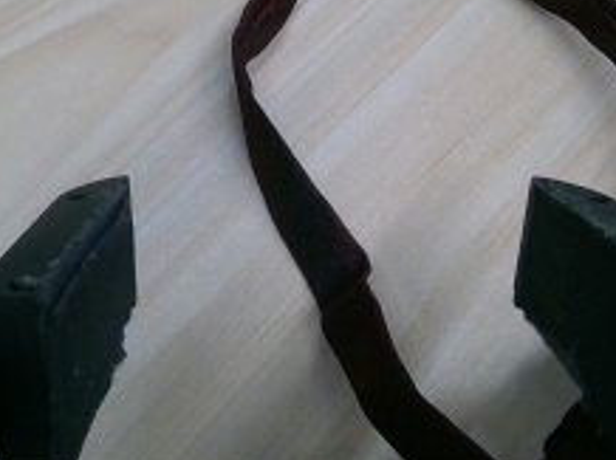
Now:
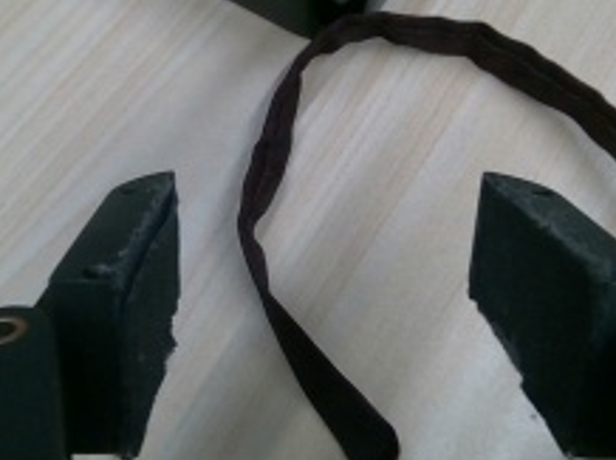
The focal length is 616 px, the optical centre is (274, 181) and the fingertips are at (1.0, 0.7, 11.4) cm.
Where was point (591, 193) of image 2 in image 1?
[586, 96]
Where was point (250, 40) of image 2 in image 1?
out of view
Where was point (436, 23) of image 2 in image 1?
out of view
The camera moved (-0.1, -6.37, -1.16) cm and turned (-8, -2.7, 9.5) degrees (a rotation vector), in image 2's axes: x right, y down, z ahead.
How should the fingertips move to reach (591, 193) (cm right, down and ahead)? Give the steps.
In image 1: (586, 96)
Lens distortion: small
Corrected for the turn = (586, 96) rotated by (8, 2.7, -9.5) degrees = (609, -54)
Parallax in y = -54 - 193 = -247 px
Pixels from centre = -54 - 181 = -235 px
Depth = (focal length · move down - pixels from centre · move ahead) / parallax = (616 · (-6.37) - (-235) · (-1.16)) / (-247) = (-3923.92 - 272.6) / (-247) = -4196.52 / (-247) = 17.0 cm
Right of the camera = (x - centre x) · depth / focal length = (591 - 274) · 17.0 / 616 = 8.7 cm
Down from the camera = (y - centre y) · depth / focal length = (193 - 181) · 17.0 / 616 = 0.3 cm
From the fingertips = (right, down, depth) - fingertips = (8.7, 0.3, 17.0) - (1.0, 0.7, 11.4) = (7.7, -0.4, 5.6) cm
Between the fingers? no
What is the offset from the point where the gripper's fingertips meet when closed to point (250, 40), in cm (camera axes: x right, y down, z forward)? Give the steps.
In image 1: out of view, so can't triangulate
Estimated depth ≈ 18.7 cm
Right of the camera = (x - centre x) · depth / focal length = (250 - 274) · 18.7 / 616 = -0.7 cm
Down from the camera = (y - centre y) · depth / focal length = (40 - 181) · 18.7 / 616 = -4.3 cm
From the fingertips = (right, down, depth) - fingertips = (-0.7, -4.3, 18.7) - (1.0, 0.7, 11.4) = (-1.7, -5.0, 7.3) cm
Between the fingers? no
